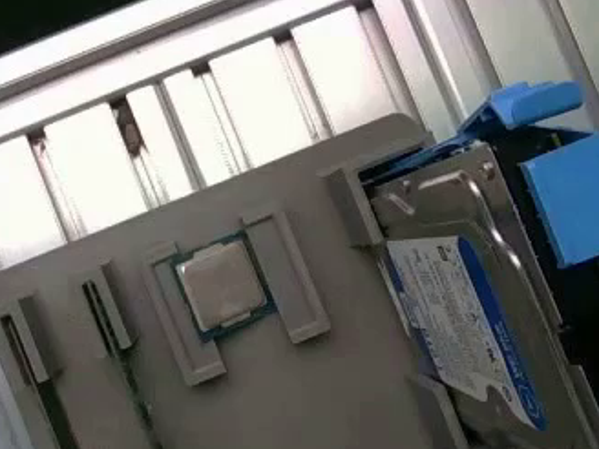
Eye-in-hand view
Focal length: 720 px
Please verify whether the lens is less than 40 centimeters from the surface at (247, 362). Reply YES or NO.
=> YES
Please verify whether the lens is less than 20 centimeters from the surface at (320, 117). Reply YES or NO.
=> NO
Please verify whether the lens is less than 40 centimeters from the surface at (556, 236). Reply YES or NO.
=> YES
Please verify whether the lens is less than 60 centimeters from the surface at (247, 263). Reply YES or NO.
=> YES
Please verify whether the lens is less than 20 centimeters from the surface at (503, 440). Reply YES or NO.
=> NO
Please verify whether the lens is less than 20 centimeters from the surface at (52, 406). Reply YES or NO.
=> NO
